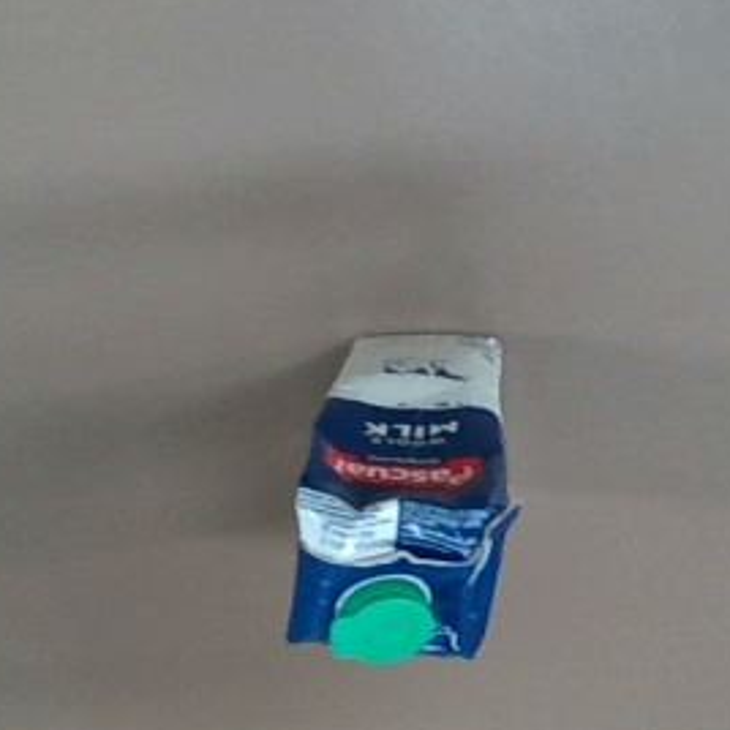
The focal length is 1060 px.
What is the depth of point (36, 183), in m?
0.513
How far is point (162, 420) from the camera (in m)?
0.547
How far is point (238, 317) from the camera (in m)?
0.530
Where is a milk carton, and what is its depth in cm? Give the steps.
Position in the image: (404, 502)
Edge pixels: (298, 491), (513, 505)
Size in the image = sqrt((513 - 298)^2 + (505 - 491)^2) = 215 px
Actual size ≈ 7.3 cm
Depth = focal length * actual size / size in the image = 1060 * 7.3 / 215 = 36.0 cm
